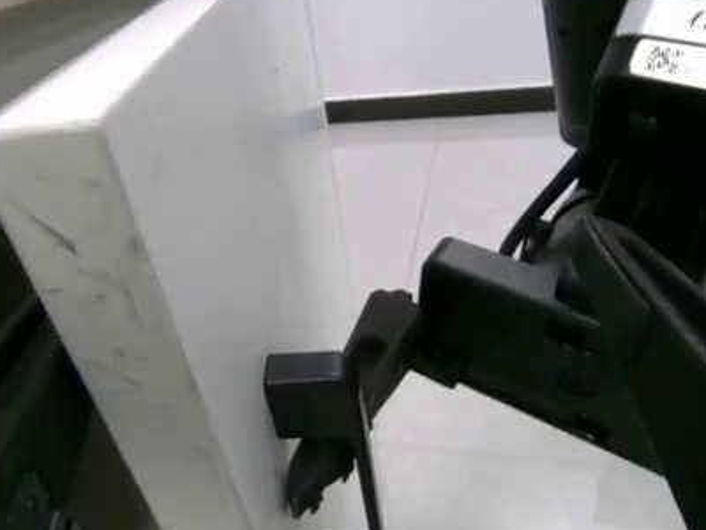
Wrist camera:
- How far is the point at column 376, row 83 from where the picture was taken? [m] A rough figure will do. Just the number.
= 1.5
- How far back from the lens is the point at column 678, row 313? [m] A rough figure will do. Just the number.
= 0.1
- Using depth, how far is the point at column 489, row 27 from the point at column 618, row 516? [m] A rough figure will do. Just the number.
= 1.1
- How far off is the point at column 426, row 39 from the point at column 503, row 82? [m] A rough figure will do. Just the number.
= 0.2
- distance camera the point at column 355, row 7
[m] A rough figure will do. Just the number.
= 1.4
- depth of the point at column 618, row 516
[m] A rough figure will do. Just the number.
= 0.7
